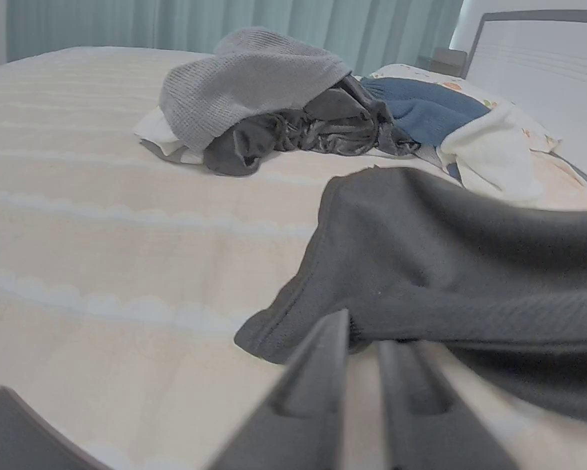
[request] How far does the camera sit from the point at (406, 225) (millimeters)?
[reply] It's 156 mm away.
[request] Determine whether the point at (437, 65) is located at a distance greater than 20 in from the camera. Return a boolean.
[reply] True
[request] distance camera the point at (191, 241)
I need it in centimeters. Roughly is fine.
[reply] Its depth is about 18 cm.
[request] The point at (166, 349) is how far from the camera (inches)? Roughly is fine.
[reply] Maybe 5 in.
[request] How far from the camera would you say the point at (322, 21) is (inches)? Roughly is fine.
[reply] 42 in from the camera.
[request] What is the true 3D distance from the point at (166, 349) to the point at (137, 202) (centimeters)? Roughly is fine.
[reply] The distance is about 13 cm.
